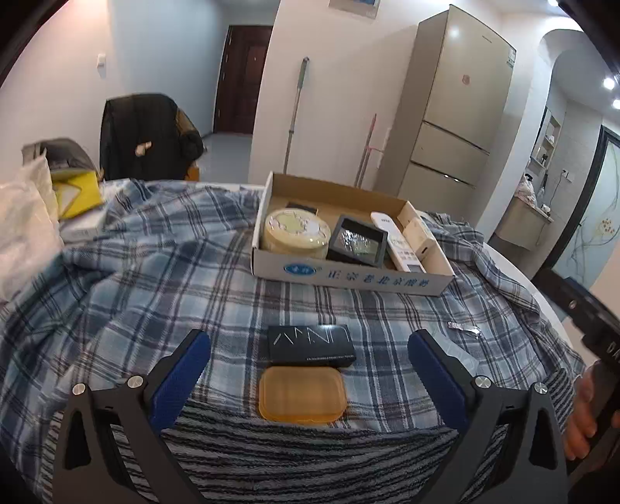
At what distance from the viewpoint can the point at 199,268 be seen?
236 mm

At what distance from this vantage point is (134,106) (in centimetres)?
81.5

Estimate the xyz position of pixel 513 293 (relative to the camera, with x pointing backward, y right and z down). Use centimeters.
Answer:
(-28.8, 34.0, 5.3)

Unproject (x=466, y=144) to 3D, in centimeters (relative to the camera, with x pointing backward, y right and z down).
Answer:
(-103.3, 90.2, -67.4)

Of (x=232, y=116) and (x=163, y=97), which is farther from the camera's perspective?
(x=232, y=116)

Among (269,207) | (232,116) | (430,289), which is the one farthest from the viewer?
(232,116)

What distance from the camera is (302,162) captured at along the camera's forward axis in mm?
1611

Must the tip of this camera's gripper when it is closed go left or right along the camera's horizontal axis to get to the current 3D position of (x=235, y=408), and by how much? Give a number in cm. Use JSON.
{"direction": "left", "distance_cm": 5.0}

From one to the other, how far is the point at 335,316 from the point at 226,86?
447.8 centimetres

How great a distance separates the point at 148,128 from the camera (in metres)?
0.935

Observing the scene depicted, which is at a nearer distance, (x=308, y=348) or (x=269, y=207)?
(x=308, y=348)

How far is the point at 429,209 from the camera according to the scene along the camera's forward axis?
4.363 ft

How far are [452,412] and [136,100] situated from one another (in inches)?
61.41

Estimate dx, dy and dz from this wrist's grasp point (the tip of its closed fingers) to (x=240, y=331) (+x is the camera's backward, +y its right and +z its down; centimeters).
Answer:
(-6.1, -5.9, 2.4)

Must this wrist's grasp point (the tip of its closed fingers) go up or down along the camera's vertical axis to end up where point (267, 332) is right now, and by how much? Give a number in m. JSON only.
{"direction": "down", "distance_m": 0.026}

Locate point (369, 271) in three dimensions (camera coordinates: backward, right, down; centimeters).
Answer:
(-23.6, 6.0, 1.0)

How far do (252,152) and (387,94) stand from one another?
3.431 ft

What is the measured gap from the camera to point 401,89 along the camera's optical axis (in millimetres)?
1244

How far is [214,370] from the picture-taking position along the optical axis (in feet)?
0.517

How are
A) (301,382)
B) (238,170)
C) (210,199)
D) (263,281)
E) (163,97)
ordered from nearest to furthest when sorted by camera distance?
(301,382) → (263,281) → (210,199) → (163,97) → (238,170)

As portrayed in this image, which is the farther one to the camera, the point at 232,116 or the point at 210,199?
the point at 232,116

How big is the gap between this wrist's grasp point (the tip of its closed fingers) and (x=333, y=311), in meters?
0.104

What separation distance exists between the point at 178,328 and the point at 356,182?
1.501 meters

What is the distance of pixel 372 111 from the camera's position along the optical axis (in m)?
1.365

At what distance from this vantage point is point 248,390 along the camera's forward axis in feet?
0.501

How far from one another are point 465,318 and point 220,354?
284mm

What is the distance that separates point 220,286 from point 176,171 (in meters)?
1.316
